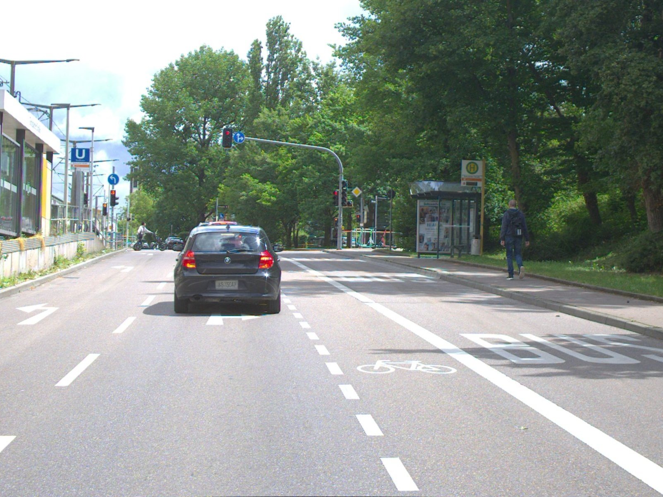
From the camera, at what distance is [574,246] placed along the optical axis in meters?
49.2

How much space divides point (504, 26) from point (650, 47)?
11106 millimetres

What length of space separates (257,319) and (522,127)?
87.1 feet

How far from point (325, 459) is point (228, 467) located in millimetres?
632

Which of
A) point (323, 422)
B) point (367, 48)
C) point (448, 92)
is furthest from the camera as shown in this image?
point (367, 48)

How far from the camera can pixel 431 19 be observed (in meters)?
46.0

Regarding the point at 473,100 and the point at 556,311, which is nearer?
the point at 556,311

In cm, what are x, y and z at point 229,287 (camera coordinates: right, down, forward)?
(-156, 59, 2168)

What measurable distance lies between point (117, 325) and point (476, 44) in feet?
89.1

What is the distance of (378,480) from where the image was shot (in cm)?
845

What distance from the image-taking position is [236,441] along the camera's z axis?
32.0 feet

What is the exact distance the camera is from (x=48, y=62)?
72.8m

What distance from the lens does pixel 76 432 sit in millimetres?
10028

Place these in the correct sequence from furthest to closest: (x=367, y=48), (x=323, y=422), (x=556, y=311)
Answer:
(x=367, y=48)
(x=556, y=311)
(x=323, y=422)

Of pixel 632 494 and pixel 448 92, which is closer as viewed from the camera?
pixel 632 494

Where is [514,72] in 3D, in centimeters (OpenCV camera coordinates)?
(604, -578, 4704)

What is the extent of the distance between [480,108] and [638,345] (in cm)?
2908

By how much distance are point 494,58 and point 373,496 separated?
37.8 metres

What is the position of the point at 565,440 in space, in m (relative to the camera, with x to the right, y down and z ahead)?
(1.64, 1.33, 9.95)

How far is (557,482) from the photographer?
27.3 ft

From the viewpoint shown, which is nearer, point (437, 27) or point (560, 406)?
point (560, 406)

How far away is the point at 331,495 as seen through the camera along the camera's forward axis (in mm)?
7876

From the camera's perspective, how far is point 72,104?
44.2 m
